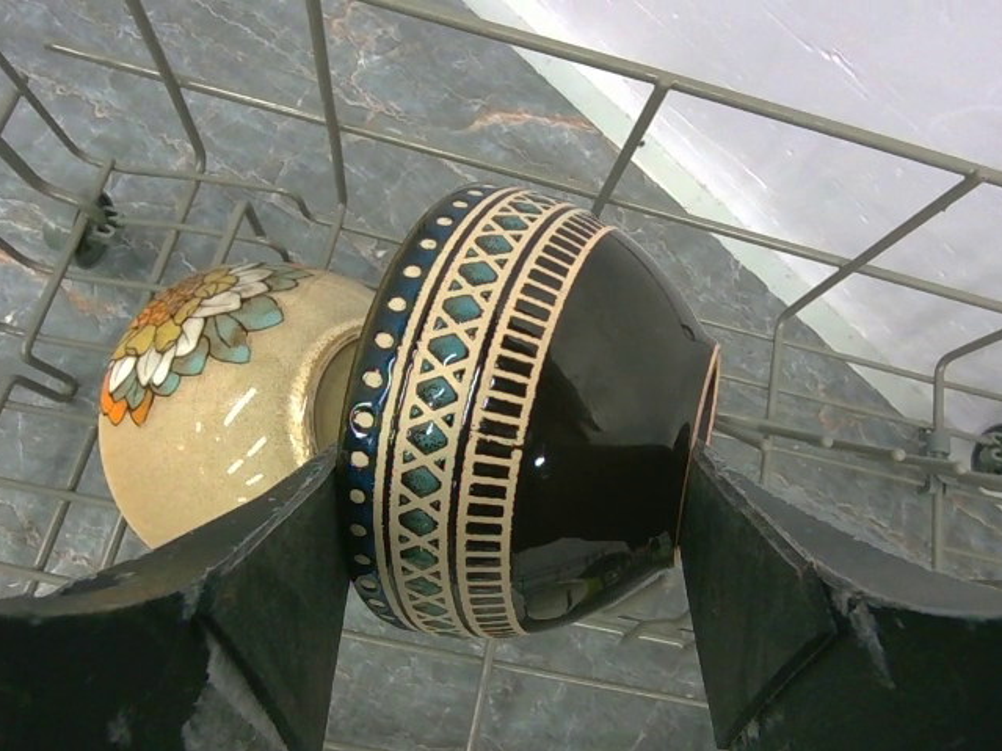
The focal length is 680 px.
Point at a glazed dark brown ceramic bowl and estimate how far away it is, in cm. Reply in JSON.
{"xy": [527, 422], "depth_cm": 11.6}
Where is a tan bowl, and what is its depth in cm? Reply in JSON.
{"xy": [228, 372], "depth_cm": 19.0}
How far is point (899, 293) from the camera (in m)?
0.373
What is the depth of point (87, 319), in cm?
31.8
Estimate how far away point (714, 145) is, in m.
0.399
